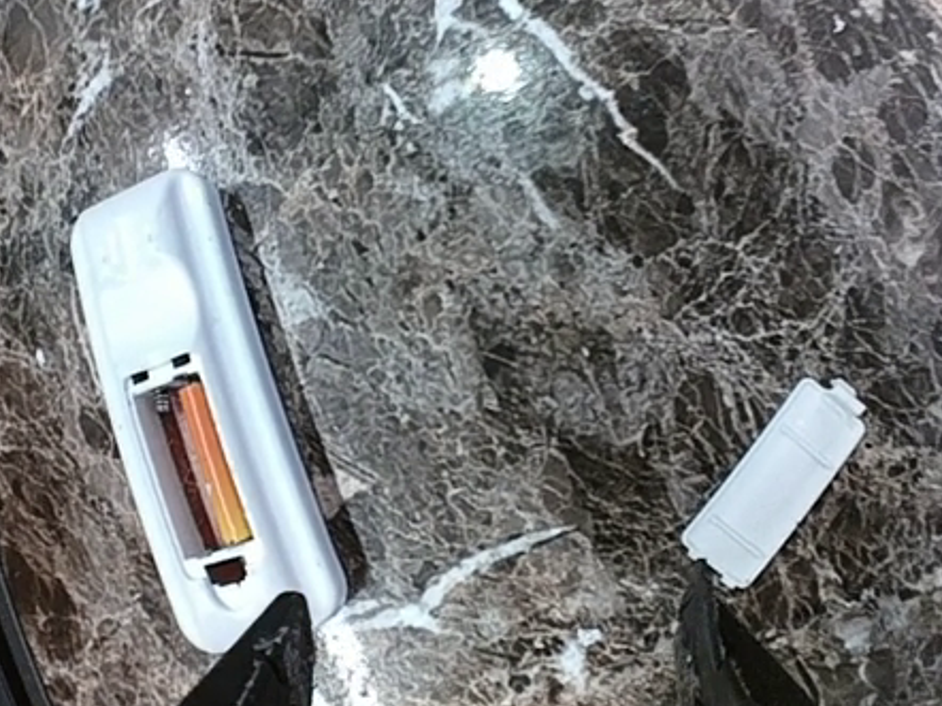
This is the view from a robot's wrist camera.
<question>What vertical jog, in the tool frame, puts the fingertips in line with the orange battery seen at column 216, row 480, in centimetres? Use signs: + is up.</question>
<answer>-3.9</answer>
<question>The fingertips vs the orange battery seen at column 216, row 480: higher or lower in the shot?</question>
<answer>lower</answer>
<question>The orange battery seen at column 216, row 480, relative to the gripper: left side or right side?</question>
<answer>left</answer>
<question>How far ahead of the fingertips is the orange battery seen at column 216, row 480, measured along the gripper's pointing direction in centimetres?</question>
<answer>6.9</answer>
